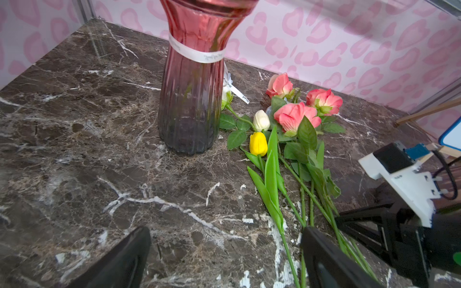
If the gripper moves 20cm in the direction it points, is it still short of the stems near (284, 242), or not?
No
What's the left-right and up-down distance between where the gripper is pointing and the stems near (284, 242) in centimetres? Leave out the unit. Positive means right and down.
+8.7, +14.0
